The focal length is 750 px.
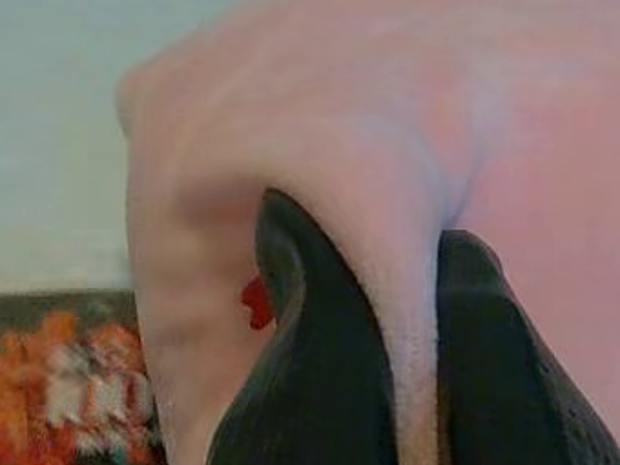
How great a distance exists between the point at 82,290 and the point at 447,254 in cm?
37.1

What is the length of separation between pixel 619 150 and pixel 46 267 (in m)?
0.378

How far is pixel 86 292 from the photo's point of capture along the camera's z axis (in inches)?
16.58

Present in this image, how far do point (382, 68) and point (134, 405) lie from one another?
0.270 metres

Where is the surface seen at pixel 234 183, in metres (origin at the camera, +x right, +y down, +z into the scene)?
(-0.011, -0.007, 0.108)

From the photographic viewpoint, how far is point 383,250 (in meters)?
0.073

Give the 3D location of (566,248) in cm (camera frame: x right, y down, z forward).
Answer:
(4.0, 0.3, 11.5)

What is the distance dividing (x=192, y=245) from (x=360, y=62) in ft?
0.153

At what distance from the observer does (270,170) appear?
9.5cm

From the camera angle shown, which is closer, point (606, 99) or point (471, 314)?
point (471, 314)

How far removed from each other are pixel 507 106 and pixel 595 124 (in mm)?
18

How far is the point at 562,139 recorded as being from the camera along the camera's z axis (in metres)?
0.130

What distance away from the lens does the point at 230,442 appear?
6.4cm

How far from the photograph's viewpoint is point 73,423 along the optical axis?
0.348 m

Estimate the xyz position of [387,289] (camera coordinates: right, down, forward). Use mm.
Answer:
(7, 5, 71)

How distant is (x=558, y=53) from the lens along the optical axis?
0.150m

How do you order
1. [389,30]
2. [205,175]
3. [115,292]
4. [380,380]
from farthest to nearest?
[115,292] → [389,30] → [205,175] → [380,380]

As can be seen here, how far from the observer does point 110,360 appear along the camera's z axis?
1.246 ft

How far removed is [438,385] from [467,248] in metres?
0.019

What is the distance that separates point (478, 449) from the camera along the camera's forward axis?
0.061m

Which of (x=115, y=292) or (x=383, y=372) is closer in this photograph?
(x=383, y=372)

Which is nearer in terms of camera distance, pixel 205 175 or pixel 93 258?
pixel 205 175

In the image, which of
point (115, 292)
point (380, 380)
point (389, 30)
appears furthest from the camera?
point (115, 292)
